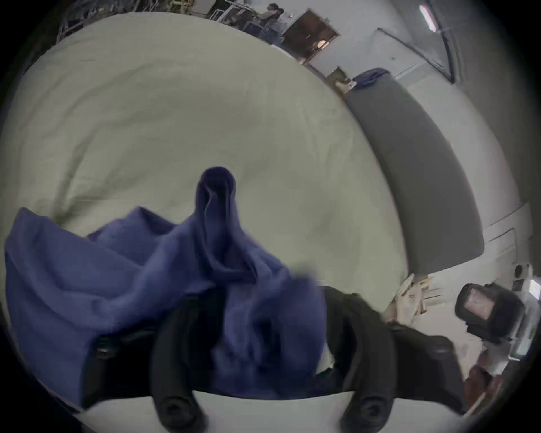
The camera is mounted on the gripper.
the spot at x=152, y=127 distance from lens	12.6 centimeters
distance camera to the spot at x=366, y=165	57.4 centimeters
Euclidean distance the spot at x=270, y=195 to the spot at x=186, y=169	10.2 centimeters
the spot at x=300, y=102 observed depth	38.3 centimeters
